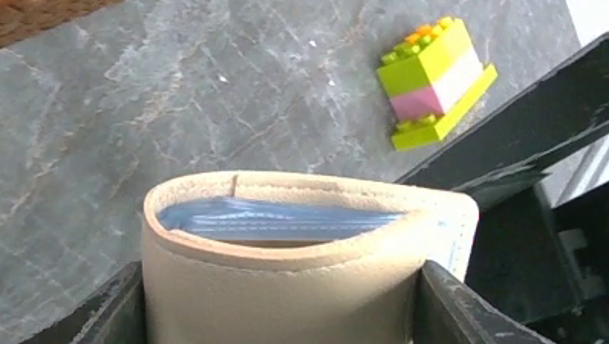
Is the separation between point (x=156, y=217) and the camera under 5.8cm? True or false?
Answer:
False
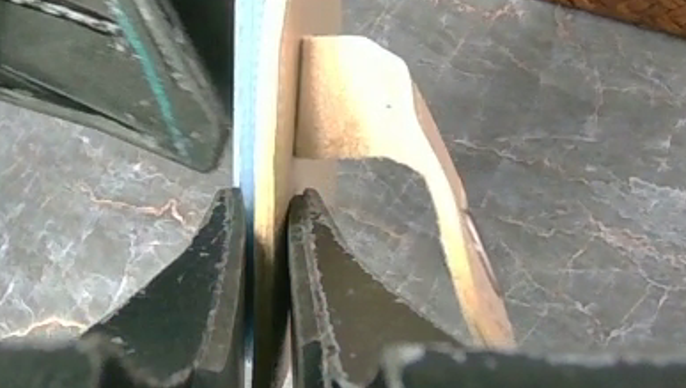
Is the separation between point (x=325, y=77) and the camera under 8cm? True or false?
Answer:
False
